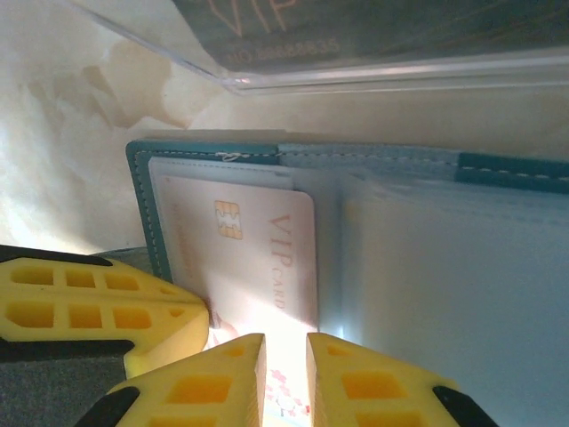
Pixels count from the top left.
Going by the hand-eye camera, the hand must shift toward the pale credit card near (240, 240) up.
Pointing the fingers straight at the card holder near (443, 245) calls for a shift of 3.6 cm right and 3.1 cm up.
Looking through the camera, the pale credit card near (240, 240) is about 10.3 cm away.
The sideways correction needed to align the end effector with the pale credit card near (240, 240) is 1.3 cm left.
